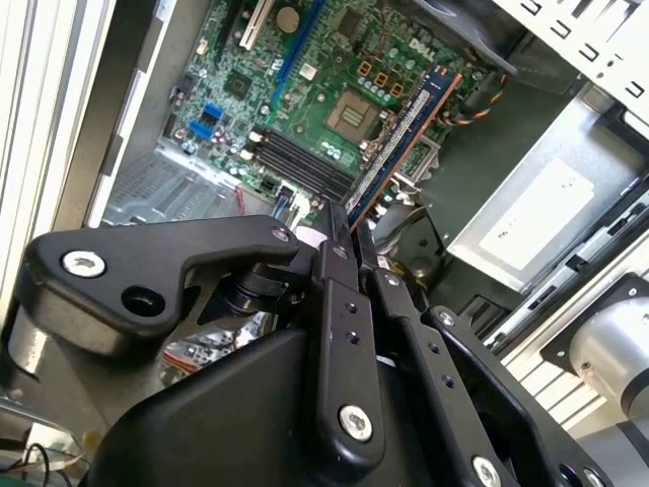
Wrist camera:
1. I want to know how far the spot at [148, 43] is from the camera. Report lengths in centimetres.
approximately 23.4 cm
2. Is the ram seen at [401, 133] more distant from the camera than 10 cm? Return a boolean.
true
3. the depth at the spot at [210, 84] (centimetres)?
approximately 38.5 cm
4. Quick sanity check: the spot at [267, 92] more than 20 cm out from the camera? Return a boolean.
true
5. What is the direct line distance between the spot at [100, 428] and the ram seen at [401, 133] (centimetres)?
approximately 11.9 cm
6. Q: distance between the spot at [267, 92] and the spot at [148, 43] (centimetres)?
approximately 16.4 cm
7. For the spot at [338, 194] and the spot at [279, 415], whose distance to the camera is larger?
the spot at [338, 194]
